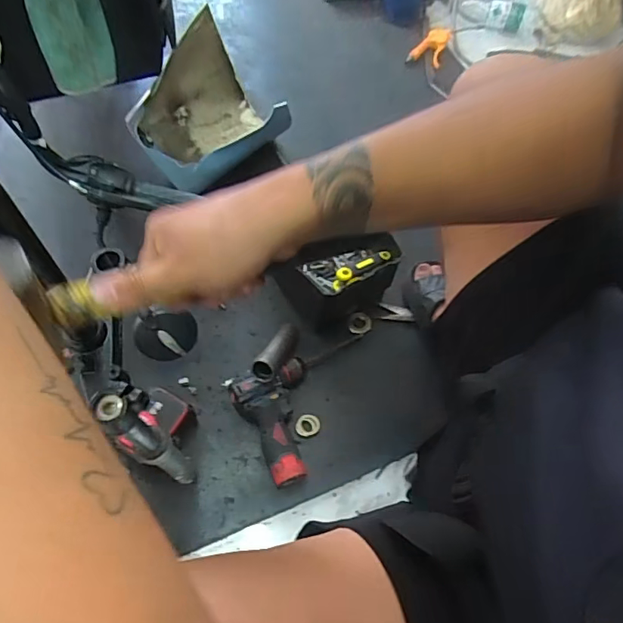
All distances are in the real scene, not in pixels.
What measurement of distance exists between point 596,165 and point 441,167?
106mm

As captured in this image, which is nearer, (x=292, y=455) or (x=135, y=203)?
(x=135, y=203)

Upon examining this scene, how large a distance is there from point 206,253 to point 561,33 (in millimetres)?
1602

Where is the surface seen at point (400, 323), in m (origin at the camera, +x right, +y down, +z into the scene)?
(0.166, 0.027, 0.962)

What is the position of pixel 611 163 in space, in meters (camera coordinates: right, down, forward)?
(0.201, -0.098, 0.364)

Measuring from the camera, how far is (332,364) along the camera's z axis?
35.40 inches

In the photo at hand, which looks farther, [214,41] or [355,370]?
[214,41]

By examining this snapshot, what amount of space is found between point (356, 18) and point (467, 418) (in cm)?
142.6

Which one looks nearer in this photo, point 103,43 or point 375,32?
point 103,43

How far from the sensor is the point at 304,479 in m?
0.800

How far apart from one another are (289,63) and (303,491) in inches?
43.69

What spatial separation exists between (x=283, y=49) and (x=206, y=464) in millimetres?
1144

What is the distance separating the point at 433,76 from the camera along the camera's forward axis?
1.290 meters

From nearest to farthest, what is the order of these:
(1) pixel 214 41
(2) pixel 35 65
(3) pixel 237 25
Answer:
(2) pixel 35 65 → (1) pixel 214 41 → (3) pixel 237 25

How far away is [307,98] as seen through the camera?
133.4 centimetres

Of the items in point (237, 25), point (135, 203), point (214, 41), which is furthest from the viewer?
point (237, 25)

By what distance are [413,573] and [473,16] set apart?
161.8 cm

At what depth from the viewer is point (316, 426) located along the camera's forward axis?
83.3 cm

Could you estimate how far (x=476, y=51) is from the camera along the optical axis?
1473 mm

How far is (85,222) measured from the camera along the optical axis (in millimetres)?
1075

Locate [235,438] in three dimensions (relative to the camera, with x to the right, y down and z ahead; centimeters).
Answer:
(-13.0, 21.8, 82.6)

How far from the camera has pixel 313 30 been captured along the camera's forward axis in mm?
1455

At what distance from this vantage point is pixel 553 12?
5.130ft
